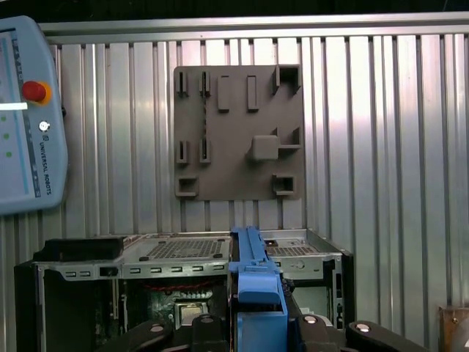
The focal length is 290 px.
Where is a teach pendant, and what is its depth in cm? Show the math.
Location: (30, 117)
Edges: (34, 21), (34, 210)
Span in pixels = 210 - 21 = 189 px
Actual span ~ 28.6 cm
Depth = focal length * actual span / span in pixels = 290 * 28.6 / 189 = 43.9 cm
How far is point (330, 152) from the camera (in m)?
0.475
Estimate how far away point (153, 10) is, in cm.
129.2
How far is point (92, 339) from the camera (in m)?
0.448
